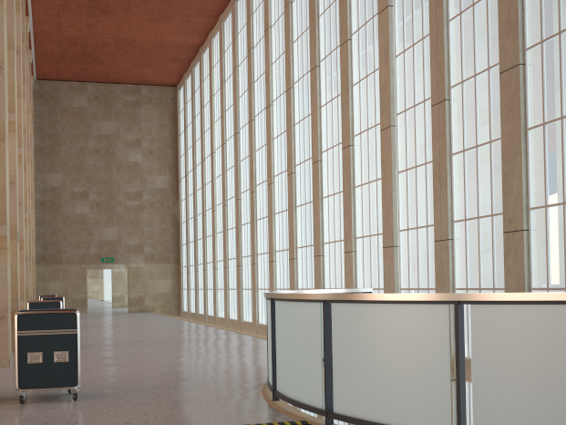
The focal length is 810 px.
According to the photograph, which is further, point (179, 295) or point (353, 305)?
point (179, 295)

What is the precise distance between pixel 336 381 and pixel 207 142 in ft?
139

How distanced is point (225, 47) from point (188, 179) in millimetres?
14415

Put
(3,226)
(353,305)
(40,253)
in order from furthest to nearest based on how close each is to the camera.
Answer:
(40,253) → (3,226) → (353,305)

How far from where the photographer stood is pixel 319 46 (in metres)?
30.4

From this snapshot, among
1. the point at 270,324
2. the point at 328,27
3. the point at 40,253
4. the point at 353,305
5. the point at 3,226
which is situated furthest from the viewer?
the point at 40,253

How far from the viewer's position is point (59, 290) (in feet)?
195

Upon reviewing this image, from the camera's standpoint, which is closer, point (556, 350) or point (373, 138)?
point (556, 350)

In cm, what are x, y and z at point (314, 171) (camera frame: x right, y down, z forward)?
(119, -150, 3036)

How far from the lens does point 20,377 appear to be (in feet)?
43.3

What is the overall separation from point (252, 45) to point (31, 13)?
46.1 feet

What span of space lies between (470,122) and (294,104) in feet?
48.0

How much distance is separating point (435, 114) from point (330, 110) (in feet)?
28.2

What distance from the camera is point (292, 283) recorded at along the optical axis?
3309 cm

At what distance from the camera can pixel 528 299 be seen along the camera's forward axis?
8.09m

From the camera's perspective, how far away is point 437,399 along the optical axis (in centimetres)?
884

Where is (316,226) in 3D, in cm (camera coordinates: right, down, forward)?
(126, 54, 3009)

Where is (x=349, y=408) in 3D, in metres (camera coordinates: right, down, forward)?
(0.85, 2.48, 10.09)

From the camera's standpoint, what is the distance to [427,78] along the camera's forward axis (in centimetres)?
2179

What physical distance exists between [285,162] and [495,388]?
2662 centimetres

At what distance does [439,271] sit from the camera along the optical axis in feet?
67.4

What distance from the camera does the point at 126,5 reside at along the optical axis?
148 ft

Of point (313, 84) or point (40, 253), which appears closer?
point (313, 84)
